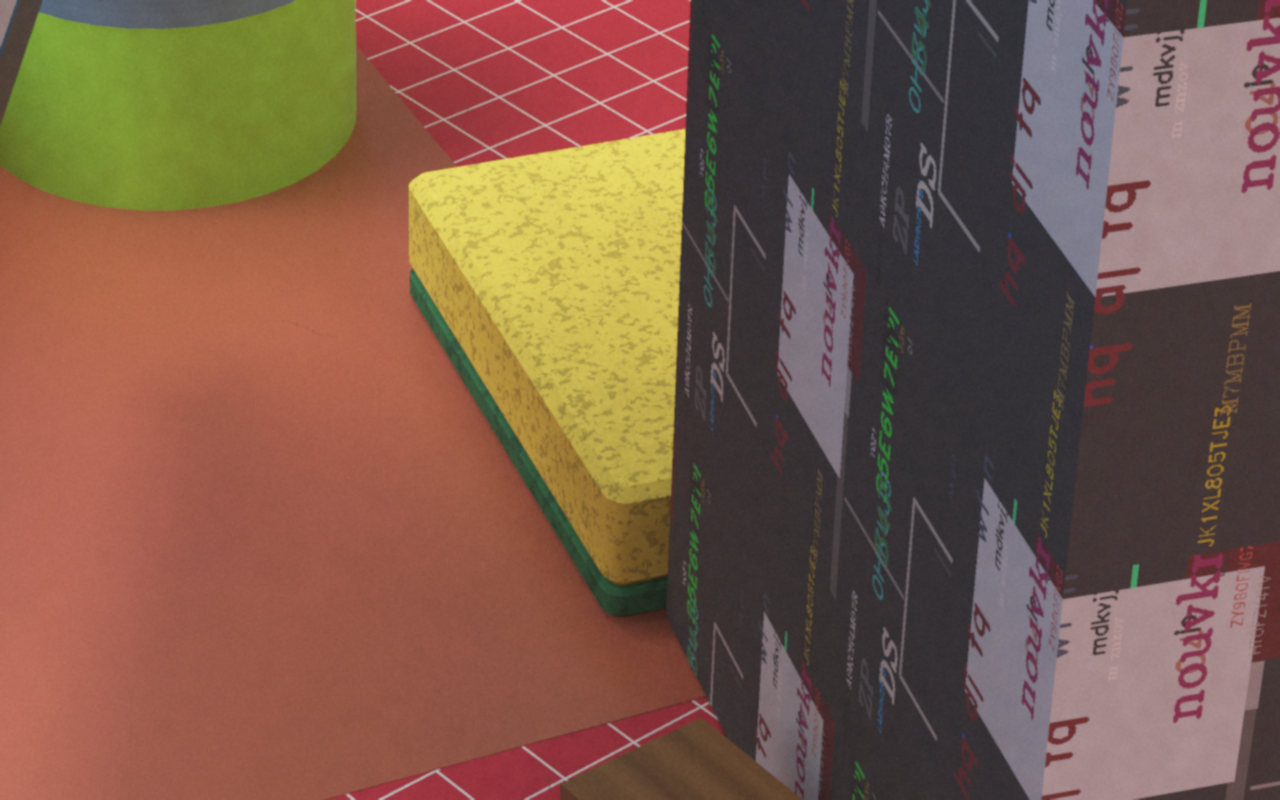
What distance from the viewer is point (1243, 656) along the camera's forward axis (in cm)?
50.7

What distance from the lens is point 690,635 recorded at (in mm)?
663

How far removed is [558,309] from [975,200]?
21.2 cm

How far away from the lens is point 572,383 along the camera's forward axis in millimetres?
689

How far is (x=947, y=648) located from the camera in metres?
0.54

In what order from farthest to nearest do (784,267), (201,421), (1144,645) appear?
(201,421), (784,267), (1144,645)

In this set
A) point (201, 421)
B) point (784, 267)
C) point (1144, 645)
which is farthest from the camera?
point (201, 421)

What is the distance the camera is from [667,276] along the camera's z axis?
0.72 m

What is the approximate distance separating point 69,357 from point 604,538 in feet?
0.41

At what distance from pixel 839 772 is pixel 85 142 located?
0.819 feet

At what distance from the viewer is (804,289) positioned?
57.6cm

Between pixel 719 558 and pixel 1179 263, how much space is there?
0.18m

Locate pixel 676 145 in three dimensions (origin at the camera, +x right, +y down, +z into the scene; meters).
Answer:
(0.007, -0.048, 0.756)

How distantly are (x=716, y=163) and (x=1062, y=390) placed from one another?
0.450 ft

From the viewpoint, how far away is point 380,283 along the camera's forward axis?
76.2cm

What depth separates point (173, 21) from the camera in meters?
0.76

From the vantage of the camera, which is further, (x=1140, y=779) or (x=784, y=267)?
(x=784, y=267)

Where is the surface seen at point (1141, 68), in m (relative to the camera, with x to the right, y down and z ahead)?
(0.056, -0.037, 0.453)

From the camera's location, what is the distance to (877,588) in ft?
1.85

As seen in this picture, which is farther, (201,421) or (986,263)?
(201,421)

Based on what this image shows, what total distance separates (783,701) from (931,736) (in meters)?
0.07

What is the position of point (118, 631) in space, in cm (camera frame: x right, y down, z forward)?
(-8.7, 3.8, 67.0)
